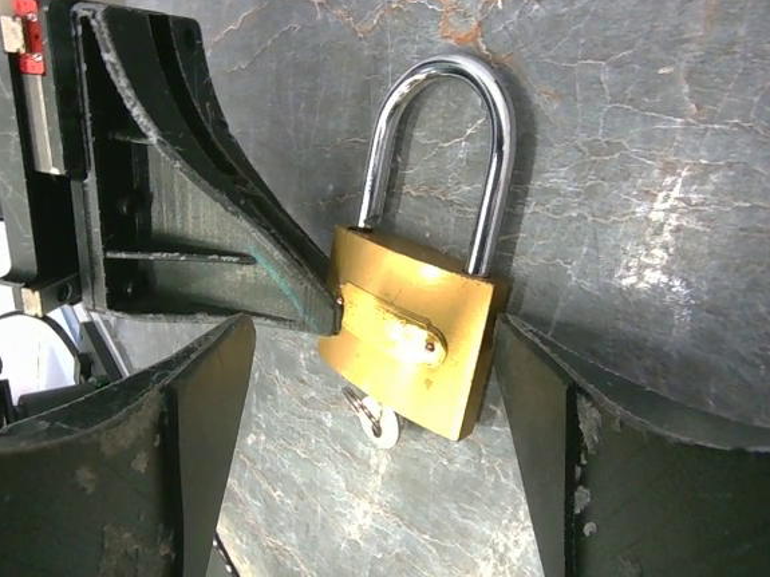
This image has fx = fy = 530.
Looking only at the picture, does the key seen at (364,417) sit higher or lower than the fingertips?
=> Lower
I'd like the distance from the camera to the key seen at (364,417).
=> 19.5 centimeters
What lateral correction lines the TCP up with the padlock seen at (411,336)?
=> Right by 1.1 centimeters
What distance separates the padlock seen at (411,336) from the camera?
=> 15.7 centimeters
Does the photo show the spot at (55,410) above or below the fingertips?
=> Below
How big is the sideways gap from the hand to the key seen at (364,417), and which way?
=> Left by 0.5 centimeters
